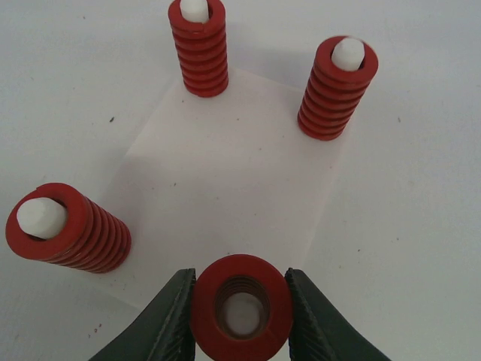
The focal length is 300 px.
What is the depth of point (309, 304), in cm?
6.8
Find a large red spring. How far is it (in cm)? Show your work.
Pixel: (92, 244)
Opposite edges: (62, 265), (78, 191)
Size in the image = sqrt((78 - 62)^2 + (265 - 191)^2) = 76 px
True size: about 3.0 cm
Depth = focal length * true size / size in the image = 300 * 3.0 / 76 = 11.8 cm
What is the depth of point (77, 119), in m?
0.202
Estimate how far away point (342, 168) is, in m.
0.187
